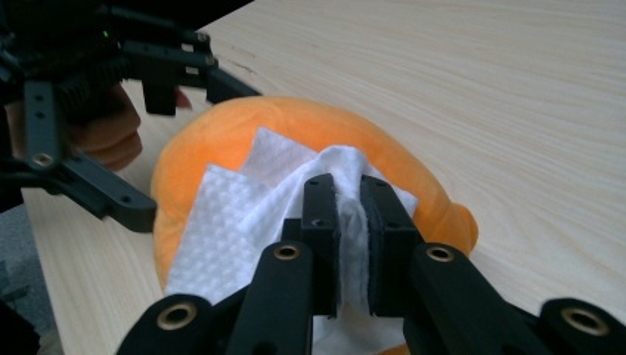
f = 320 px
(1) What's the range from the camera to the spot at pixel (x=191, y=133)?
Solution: 0.130 meters
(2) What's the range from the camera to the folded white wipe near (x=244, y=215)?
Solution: 0.110 meters
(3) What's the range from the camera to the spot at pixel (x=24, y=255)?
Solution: 1.206 meters
